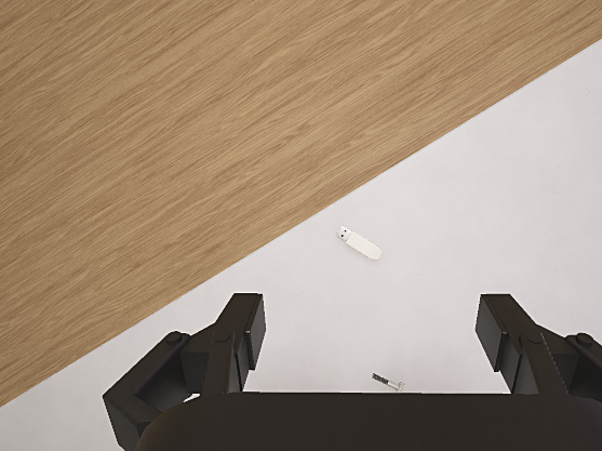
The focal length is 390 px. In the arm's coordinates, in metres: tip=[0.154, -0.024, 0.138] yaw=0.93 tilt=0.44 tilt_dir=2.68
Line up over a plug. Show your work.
Plug: at (359, 243)
Where the gripper would land: (374, 260)
Error right in the image: about -0.014 m
Error up in the image: about 0.016 m
Image right, in the arm's axes = (cos(yaw), sin(yaw)) = (cos(0.93), sin(0.93)) = (0.598, 0.802)
Image up, in the arm's axes = (-sin(yaw), cos(yaw)) = (-0.802, 0.598)
Move = error right * image right + error up * image up = -0.014 * (0.598, 0.802) + 0.016 * (-0.802, 0.598) = (-0.021, -0.002) m
New position = tip + move = (0.154, -0.024) + (-0.021, -0.002) = (0.133, -0.026) m
Distance to move = sqrt((-0.021)^2 + (-0.002)^2) = 0.021 m
Already lined up (within 0.02 m)? 0.021 >= 0.02, so no
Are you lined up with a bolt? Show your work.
Bolt: at (389, 383)
Where the gripper would land: (374, 260)
Error right in the image: about 0.013 m
Error up in the image: about -0.115 m
Image right, in the arm's axes = (cos(yaw), sin(yaw)) = (cos(0.93), sin(0.93)) = (0.598, 0.802)
Image up, in the arm's axes = (-sin(yaw), cos(yaw)) = (-0.802, 0.598)
Move = error right * image right + error up * image up = 0.013 * (0.598, 0.802) + (-0.115) * (-0.802, 0.598) = (0.100, -0.058) m
New position = tip + move = (0.154, -0.024) + (0.100, -0.058) = (0.254, -0.082) m
Distance to move = sqrt(0.100^2 + (-0.058)^2) = 0.116 m
Lined up (within 0.02 m)? 0.116 >= 0.02, so no
